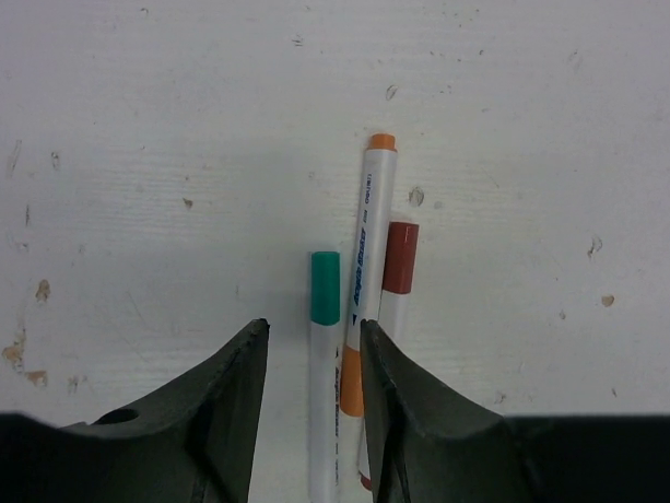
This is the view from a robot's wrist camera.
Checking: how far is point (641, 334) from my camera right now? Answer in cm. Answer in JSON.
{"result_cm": 20.4}
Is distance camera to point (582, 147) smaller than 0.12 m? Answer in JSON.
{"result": false}
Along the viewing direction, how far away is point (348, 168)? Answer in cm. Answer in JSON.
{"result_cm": 18.4}
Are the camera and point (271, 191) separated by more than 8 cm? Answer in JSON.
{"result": true}
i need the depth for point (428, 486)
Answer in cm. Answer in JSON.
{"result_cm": 5.4}
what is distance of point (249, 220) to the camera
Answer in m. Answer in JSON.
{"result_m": 0.183}
